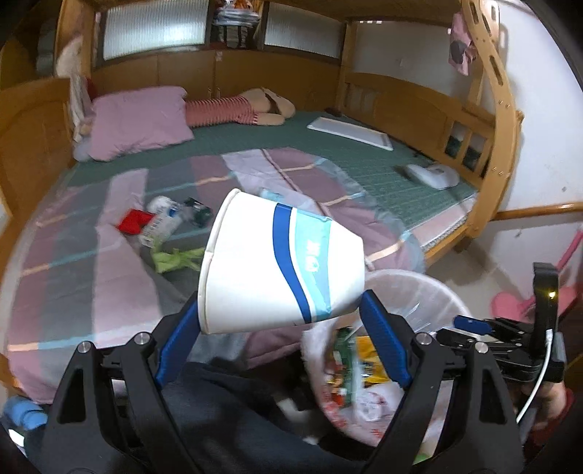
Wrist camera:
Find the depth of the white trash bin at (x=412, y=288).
0.344 m
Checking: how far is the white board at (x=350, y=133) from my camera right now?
1.212 m
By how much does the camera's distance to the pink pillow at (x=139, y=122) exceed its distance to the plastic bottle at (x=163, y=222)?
0.327 m
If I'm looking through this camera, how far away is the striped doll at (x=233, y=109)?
1.101 m
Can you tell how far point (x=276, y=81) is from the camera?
1.406 m
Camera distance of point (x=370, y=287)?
0.349 m
